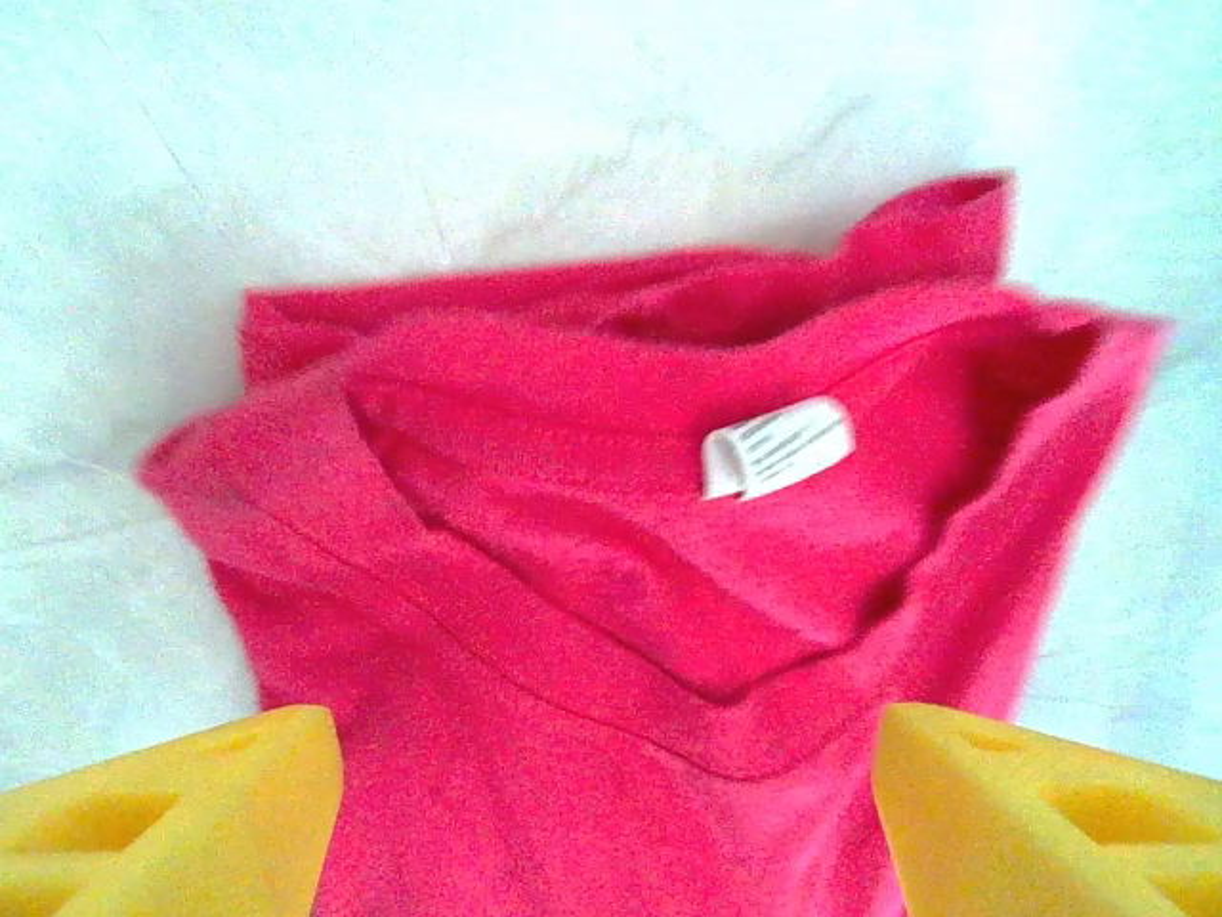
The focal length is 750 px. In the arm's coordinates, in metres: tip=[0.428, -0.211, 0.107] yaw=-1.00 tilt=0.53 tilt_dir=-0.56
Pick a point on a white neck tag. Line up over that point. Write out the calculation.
White neck tag: pixel (776, 449)
Going straight down, the gripper lands at: (442, 563)
Error right in the picture ~ 0.059 m
Error up in the picture ~ 0.023 m
Picture right, in the arm's axes = (cos(yaw), sin(yaw)) = (cos(-1.00), sin(-1.00)) = (0.540, -0.841)
Picture up, in the arm's axes = (-sin(yaw), cos(yaw)) = (0.841, 0.540)
Move = error right * picture right + error up * picture up = 0.059 * (0.540, -0.841) + 0.023 * (0.841, 0.540) = (0.051, -0.037) m
Goal = tip + move = (0.428, -0.211) + (0.051, -0.037) = (0.479, -0.248) m
Length of the move = sqrt(0.051**2 + (-0.037)**2) = 0.063 m
Lined up already (within 0.02 m)? 0.063 >= 0.02, so no
